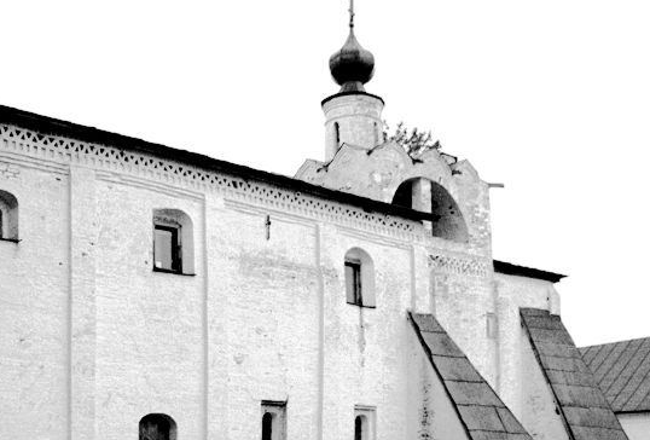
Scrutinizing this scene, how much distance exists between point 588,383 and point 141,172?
38.1ft

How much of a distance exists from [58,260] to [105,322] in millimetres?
1116

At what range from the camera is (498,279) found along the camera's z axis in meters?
21.7

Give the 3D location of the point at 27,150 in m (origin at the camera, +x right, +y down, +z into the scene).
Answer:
(-4.21, -0.98, 13.90)

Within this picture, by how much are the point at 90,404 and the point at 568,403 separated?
37.1ft

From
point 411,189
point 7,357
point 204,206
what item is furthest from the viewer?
point 411,189

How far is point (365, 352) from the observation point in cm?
1812

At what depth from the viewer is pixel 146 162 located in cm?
1526

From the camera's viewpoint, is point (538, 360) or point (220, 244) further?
point (538, 360)

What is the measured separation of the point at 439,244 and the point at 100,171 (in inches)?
322

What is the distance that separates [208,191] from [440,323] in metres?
6.20

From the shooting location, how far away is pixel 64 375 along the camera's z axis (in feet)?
44.1

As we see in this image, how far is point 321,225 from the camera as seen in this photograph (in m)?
17.9

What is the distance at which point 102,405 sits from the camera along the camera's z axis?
13.7m

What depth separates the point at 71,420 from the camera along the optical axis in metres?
13.3

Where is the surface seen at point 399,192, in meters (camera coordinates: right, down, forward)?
(1.60, -0.58, 21.69)

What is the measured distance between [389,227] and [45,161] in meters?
7.52

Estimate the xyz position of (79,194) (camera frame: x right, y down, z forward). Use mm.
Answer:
(-3566, -378, 14267)

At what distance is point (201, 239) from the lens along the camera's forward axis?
1577cm

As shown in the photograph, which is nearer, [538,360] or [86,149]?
[86,149]

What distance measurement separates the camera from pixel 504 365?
21227mm

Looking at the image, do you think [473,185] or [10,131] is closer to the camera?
[10,131]

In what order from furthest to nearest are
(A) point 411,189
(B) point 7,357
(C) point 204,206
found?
(A) point 411,189 → (C) point 204,206 → (B) point 7,357
